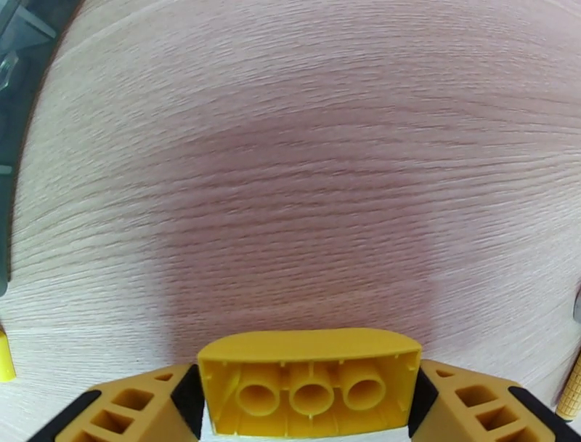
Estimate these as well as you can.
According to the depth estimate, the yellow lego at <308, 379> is 7.7 centimetres from the camera.
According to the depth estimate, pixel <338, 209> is 9.7 centimetres from the camera.
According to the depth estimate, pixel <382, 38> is 9.3 centimetres from the camera.
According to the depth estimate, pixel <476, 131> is 9.7 centimetres from the camera.
